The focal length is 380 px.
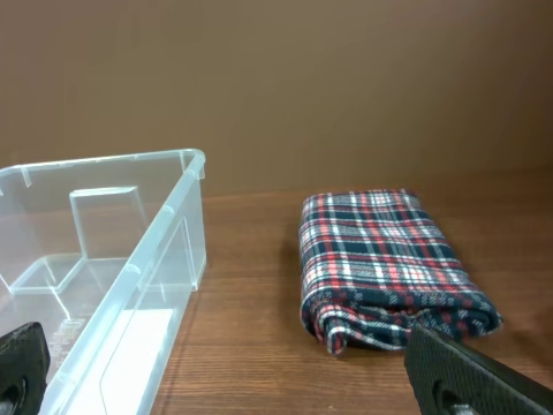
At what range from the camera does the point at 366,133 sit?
583 mm

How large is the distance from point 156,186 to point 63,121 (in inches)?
10.30

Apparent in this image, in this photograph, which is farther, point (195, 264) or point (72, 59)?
point (72, 59)

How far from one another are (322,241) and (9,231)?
381 mm

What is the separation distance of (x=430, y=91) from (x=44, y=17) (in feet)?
1.842

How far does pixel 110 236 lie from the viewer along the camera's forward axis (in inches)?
18.15

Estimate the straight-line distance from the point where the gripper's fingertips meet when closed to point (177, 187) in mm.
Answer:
258

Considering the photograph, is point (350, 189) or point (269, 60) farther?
point (350, 189)

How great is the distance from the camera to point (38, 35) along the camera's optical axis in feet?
1.669

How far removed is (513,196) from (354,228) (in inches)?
11.15

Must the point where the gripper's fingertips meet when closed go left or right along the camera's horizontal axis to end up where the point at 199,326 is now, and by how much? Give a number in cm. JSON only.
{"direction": "left", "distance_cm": 6.5}

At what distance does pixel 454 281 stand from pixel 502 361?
0.066 meters

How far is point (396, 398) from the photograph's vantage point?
0.284 metres

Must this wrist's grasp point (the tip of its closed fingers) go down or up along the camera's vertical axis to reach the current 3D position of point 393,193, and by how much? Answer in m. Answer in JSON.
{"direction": "up", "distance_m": 0.053}

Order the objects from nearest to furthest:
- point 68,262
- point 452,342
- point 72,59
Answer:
1. point 452,342
2. point 68,262
3. point 72,59

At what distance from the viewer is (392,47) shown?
0.523 metres

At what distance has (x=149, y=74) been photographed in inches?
21.24

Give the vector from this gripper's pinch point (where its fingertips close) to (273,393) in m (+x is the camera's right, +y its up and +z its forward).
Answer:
(0.008, -0.110, 0.197)

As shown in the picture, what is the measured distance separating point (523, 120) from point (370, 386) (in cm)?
47.7

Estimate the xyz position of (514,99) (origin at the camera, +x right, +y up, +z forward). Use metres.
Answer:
(0.332, 0.152, 0.560)

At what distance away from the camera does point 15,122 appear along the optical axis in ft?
1.873

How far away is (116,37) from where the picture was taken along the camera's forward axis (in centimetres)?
51.2

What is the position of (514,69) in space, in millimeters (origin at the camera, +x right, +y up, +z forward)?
(321, 187, 541)

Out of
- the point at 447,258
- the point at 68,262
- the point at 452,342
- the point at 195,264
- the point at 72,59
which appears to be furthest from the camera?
the point at 72,59

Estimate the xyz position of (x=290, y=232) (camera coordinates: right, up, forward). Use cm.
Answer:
(1.8, -3.3, 50.8)

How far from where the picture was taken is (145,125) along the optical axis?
1.886 ft

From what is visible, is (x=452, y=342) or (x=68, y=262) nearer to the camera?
(x=452, y=342)
